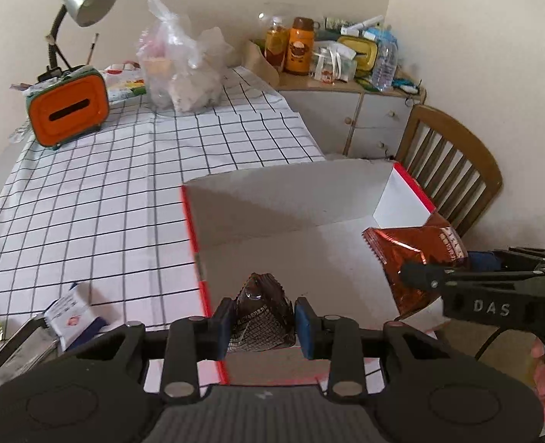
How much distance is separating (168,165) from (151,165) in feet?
0.109

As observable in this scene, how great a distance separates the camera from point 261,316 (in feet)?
0.417

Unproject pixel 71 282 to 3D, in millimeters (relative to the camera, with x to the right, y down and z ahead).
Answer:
(-265, 77, 303)

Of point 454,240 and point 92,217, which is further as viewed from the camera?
point 92,217

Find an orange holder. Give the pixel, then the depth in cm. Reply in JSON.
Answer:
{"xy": [68, 111], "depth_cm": 47.3}

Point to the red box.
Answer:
[192, 226]

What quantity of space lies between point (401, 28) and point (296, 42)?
543 millimetres

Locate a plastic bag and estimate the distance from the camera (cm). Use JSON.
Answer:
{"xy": [183, 76], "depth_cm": 54.9}

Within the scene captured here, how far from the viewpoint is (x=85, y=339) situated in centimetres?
25.2

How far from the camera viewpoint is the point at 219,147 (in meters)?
0.535

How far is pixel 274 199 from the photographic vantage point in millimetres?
351

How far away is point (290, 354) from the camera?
282 mm

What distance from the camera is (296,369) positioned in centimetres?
27.1

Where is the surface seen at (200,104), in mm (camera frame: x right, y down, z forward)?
(-169, -278, 622)

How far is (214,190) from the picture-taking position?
312mm

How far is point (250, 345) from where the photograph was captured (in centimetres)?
13.1

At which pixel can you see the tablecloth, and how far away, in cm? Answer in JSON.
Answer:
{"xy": [106, 195], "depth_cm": 41.8}

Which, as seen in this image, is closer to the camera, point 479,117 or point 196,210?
point 196,210

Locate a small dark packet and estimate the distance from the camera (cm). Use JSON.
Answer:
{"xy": [262, 314], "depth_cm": 12.7}

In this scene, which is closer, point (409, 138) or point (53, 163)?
point (53, 163)

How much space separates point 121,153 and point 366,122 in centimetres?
77.8

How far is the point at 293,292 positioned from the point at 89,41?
1019 mm
